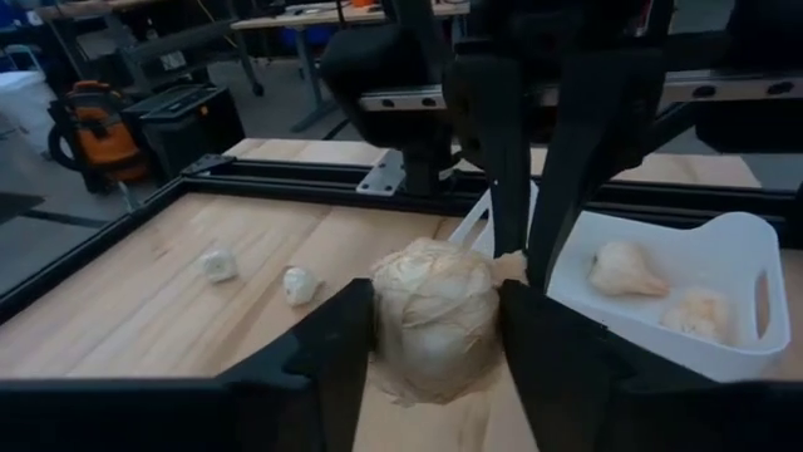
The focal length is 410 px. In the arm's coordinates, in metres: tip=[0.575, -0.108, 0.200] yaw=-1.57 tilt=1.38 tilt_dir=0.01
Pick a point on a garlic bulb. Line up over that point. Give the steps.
Garlic bulb: pixel (620, 276)
Spot straight below the gripper: (442, 300)
Offset right in the picture ~ 0.152 m
Offset up in the picture ~ 0.174 m
Picture right, in the arm's axes = (cos(yaw), sin(yaw)) = (cos(-1.57), sin(-1.57)) = (0.001, -1.000)
Picture up, in the arm's axes = (-sin(yaw), cos(yaw)) = (1.000, 0.001)
Move = offset right * picture right + offset up * picture up = 0.152 * (0.001, -1.000) + 0.174 * (1.000, 0.001) = (0.174, -0.152) m
Goal = tip + move = (0.575, -0.108) + (0.174, -0.152) = (0.749, -0.260) m
Distance to move = sqrt(0.174**2 + (-0.152)**2) = 0.231 m
Lined up before the move (within 0.02 m)? 0.231 >= 0.02, so no
